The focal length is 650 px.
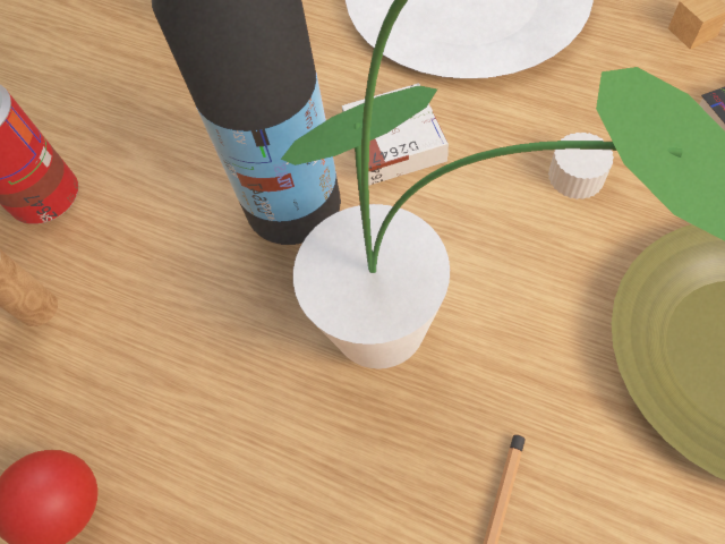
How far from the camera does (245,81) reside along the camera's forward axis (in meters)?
0.400

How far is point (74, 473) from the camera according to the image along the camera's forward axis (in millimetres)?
451

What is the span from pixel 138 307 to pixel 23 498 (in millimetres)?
178

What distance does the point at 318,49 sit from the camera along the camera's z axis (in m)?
0.684

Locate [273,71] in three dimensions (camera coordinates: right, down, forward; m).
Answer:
(-0.054, -0.123, 0.403)

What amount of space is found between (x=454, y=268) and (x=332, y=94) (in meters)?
0.229

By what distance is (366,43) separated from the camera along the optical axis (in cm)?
68.3

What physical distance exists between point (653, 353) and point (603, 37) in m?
0.347

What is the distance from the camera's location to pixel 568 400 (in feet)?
1.622

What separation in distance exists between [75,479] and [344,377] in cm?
20.1

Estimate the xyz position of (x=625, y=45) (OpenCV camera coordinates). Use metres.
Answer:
(0.270, -0.231, 0.654)

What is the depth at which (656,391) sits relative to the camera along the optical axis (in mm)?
478

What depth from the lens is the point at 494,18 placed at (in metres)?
0.680

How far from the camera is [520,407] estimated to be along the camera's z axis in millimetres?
495

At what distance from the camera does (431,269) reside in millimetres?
446

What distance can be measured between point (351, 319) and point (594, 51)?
0.416 meters

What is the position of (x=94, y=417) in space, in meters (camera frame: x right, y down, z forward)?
(-0.210, 0.115, 0.520)
